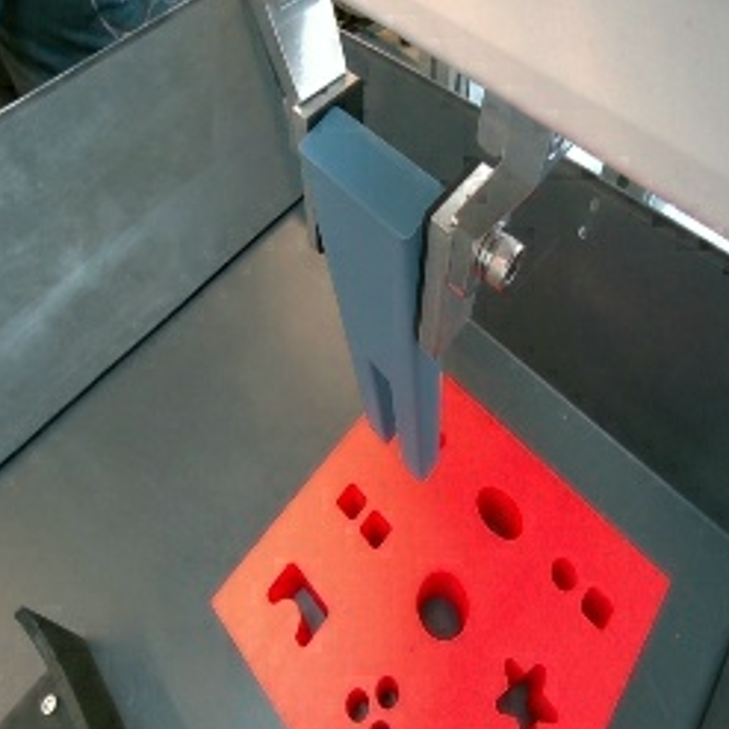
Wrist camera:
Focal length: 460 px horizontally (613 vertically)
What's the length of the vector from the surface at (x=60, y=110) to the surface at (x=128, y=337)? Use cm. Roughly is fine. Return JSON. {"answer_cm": 19}
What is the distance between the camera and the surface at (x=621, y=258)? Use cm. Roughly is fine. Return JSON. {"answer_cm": 34}
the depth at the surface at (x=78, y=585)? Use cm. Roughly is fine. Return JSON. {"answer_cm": 39}
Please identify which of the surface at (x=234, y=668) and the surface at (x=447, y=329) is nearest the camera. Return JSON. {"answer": "surface at (x=447, y=329)"}
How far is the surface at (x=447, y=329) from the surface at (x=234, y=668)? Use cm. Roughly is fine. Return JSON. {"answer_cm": 31}
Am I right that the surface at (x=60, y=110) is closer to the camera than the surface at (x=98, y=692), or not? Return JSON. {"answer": false}
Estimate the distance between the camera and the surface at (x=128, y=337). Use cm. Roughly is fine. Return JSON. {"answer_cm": 49}
